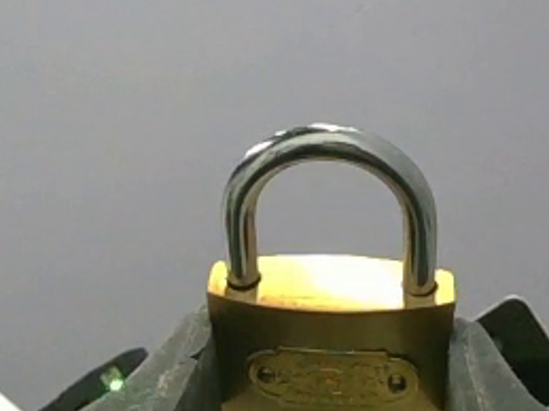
Report the depth value at point x=202, y=388. Give it in millimetres. -> 116 mm
Report the depth value at the brass padlock seen at x=331, y=342. Give it in millimetres. -> 133 mm
Report the depth value at point x=221, y=367. Give it in millimetres. -> 134 mm
Report the depth value at point x=344, y=289. Give it in millimetres. -> 135 mm
Report the depth value at point x=380, y=399. Give it in millimetres. -> 136 mm
Report the depth value at point x=289, y=26. Give it in millimetres. -> 746 mm
distance from camera to point x=45, y=215 (millimetres)? -> 755 mm
How far from the camera would you say point x=395, y=227 is (millimetres)? -> 756 mm
